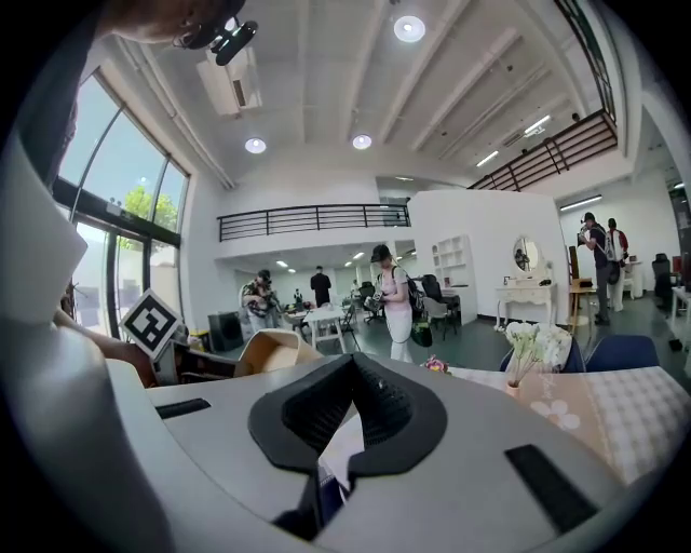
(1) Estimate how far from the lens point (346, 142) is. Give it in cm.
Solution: Somewhere near 463 centimeters.
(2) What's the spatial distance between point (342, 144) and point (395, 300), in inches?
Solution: I'd say 230 inches.
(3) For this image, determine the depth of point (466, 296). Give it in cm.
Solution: It's 305 centimeters away.
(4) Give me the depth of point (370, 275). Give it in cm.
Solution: Roughly 615 centimeters from the viewpoint.
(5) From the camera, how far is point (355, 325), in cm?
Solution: Close to 442 centimeters.
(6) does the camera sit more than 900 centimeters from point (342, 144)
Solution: no
